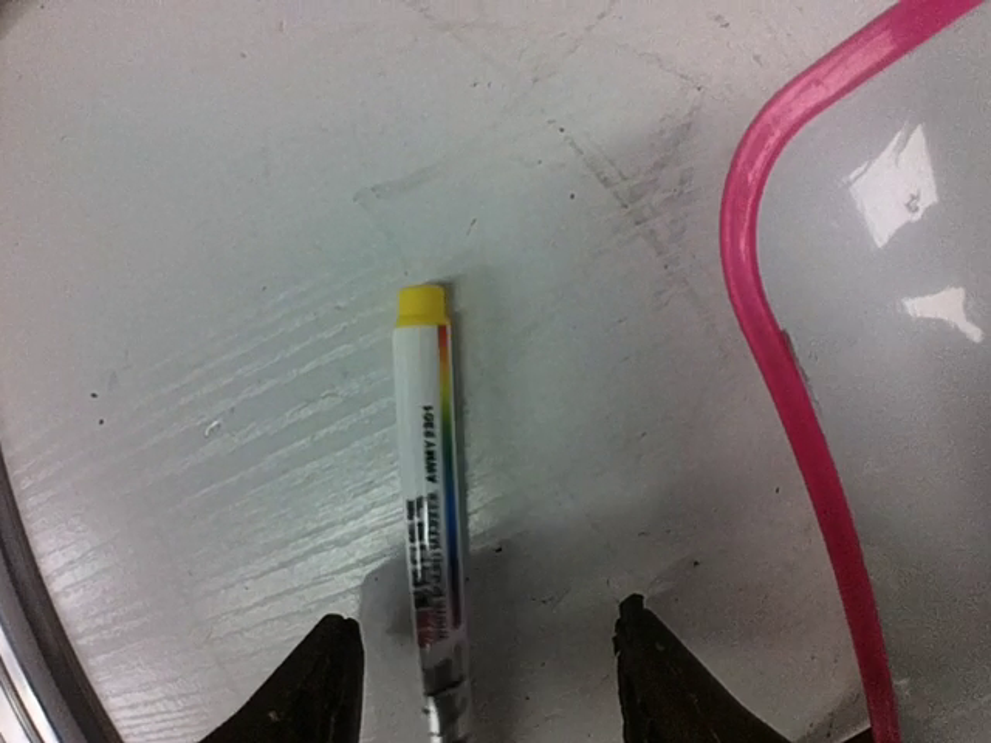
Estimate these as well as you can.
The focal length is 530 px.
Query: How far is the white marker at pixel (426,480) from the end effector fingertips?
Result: roughly 3.4 cm
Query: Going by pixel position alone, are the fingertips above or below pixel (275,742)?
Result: above
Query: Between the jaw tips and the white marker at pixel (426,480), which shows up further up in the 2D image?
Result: the white marker at pixel (426,480)
